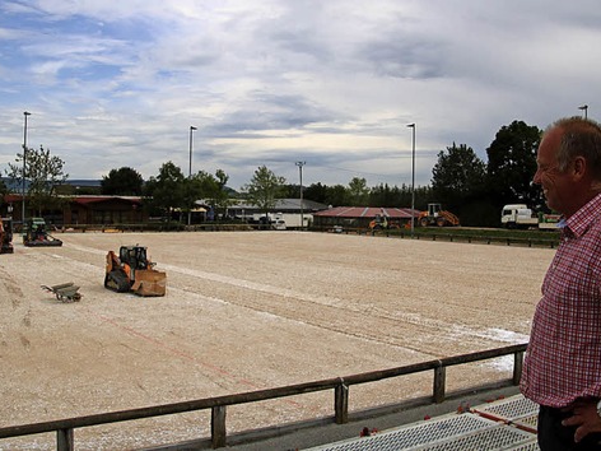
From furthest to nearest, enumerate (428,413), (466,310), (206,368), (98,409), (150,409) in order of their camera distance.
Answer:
(466,310) → (206,368) → (98,409) → (428,413) → (150,409)

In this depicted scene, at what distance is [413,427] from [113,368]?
20.9ft

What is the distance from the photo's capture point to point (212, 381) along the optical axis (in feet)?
33.0

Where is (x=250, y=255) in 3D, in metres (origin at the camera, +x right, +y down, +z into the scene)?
(-2.88, 1.71, 36.63)

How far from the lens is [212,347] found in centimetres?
1260

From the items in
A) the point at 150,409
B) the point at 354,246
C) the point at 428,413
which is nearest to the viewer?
the point at 150,409

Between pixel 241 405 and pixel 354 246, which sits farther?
pixel 354 246

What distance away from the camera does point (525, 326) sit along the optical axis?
15339 millimetres

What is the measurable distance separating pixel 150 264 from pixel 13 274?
7.43m

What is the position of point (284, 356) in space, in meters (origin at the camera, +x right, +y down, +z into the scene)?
(-0.30, 2.42, 11.91)

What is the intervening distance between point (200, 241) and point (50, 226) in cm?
2011

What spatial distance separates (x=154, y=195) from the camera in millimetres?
76862

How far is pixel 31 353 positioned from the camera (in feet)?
38.6

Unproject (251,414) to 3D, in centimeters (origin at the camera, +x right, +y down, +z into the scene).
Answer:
(-65, 248, 843)

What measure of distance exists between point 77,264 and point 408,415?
25.7 metres

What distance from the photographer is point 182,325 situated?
48.9ft

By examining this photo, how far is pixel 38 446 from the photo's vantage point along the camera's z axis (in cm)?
711

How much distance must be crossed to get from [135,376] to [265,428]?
16.1 feet

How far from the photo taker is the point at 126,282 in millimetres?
20388

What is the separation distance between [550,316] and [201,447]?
3.68 m

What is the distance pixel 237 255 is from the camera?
36511 millimetres

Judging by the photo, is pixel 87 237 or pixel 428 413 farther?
pixel 87 237

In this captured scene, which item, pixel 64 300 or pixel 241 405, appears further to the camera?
pixel 64 300
